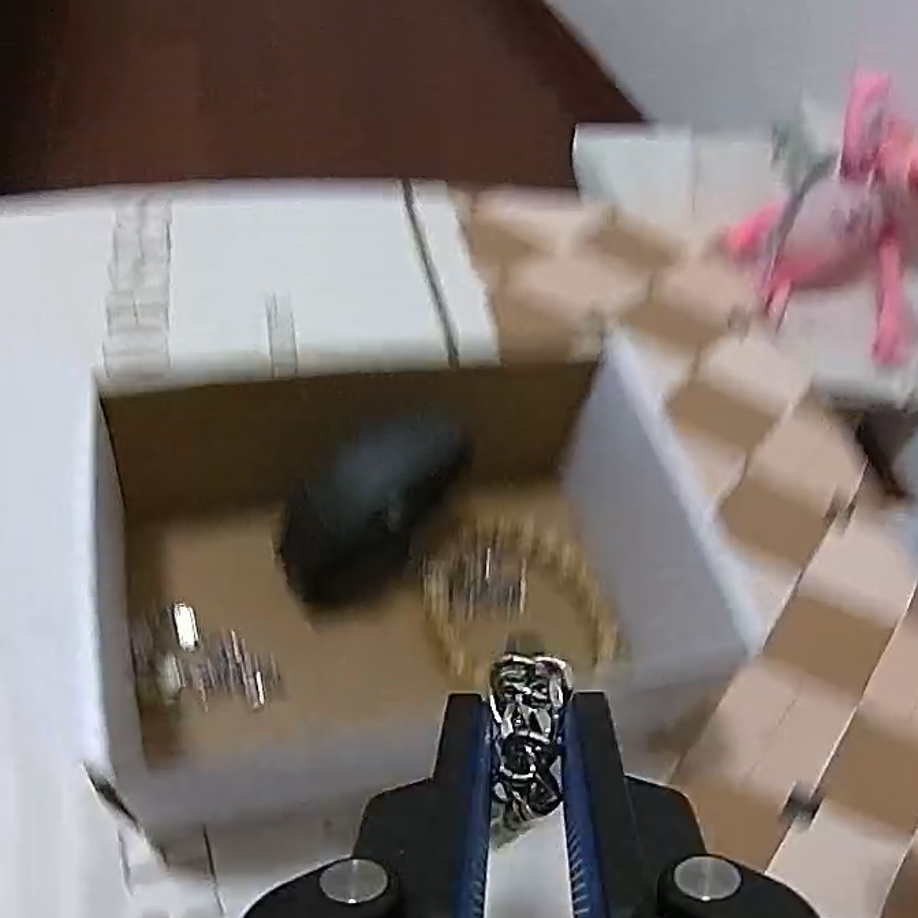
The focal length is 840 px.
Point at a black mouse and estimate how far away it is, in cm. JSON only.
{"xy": [350, 522], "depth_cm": 24.8}
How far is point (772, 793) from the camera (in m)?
0.278
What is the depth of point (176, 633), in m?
0.256
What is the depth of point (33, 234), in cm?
34.4
